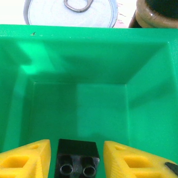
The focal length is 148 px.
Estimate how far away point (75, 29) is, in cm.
8.9
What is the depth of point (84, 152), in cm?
8.1
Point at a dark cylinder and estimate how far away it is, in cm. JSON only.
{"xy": [164, 11], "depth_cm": 8.8}
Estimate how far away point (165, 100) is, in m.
0.09
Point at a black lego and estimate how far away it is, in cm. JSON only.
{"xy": [77, 155], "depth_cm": 7.9}
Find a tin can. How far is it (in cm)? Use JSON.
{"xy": [70, 11], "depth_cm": 11.9}
